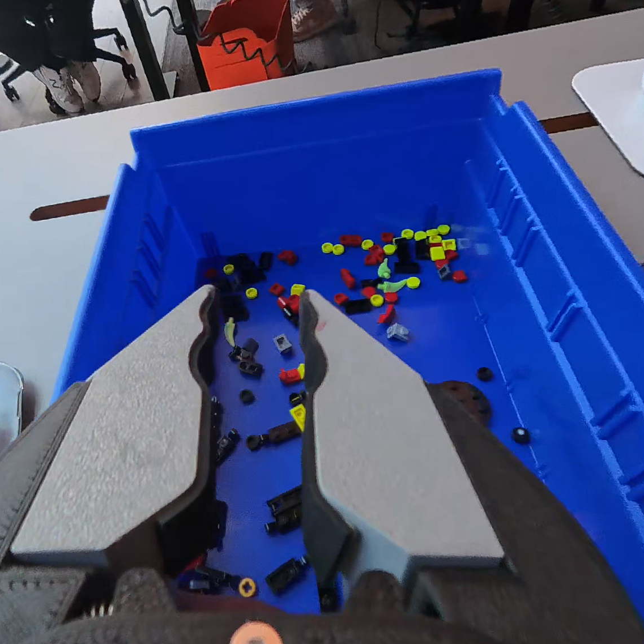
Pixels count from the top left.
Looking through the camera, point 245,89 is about 487 millimeters away.
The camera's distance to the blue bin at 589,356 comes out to 198 millimeters.
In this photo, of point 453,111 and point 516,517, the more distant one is point 453,111.
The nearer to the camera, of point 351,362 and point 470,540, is point 470,540.
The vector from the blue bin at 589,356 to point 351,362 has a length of 139 millimeters.
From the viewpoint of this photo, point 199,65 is 1731 millimeters away.
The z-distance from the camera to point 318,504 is 71 millimeters.
